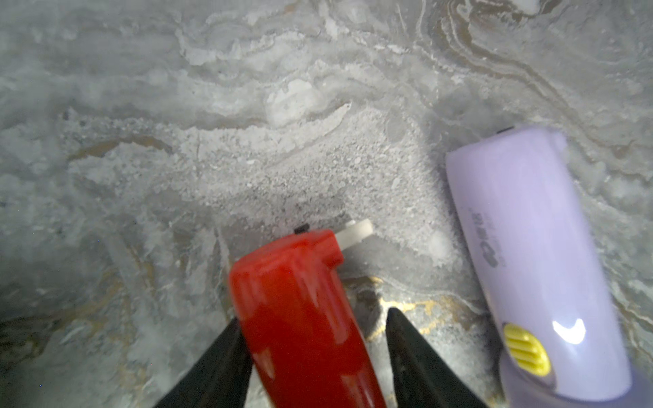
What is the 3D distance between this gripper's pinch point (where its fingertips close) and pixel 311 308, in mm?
27

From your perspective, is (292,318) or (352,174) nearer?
(292,318)

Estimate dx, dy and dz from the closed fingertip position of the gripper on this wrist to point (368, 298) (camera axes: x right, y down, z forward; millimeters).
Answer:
(21, -7, 5)

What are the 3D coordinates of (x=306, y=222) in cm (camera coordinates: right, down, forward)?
(-0.6, 1.2, 9.8)

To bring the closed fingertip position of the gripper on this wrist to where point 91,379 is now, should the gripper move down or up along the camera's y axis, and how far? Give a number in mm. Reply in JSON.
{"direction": "down", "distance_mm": 18}

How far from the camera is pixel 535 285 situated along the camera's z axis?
86 mm

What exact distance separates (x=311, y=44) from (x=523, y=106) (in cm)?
10.4

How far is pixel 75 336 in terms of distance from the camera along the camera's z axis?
0.088 metres

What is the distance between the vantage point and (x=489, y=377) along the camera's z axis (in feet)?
0.349

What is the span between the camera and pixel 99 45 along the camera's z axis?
90 millimetres

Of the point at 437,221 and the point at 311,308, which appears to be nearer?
the point at 311,308

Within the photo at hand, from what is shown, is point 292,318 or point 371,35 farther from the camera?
point 371,35

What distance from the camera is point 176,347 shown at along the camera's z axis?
3.63 inches

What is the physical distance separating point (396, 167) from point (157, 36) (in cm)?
11.2

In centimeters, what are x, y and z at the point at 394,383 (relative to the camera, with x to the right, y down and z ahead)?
(2.8, 6.8, 8.7)

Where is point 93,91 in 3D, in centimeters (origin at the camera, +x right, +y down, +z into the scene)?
(-9.0, -3.7, 9.0)

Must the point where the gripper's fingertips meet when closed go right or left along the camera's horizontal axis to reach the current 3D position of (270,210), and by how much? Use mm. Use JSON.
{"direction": "left", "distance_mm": 22}

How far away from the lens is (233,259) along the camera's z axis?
95 mm

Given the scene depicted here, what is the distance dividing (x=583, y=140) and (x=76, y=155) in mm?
226

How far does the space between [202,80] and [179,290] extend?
81 mm

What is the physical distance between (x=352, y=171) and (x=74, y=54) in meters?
0.119

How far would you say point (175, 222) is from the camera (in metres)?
0.093

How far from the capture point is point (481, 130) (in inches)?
4.20

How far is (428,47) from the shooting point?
0.341 feet

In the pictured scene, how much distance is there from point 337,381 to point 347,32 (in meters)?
0.126
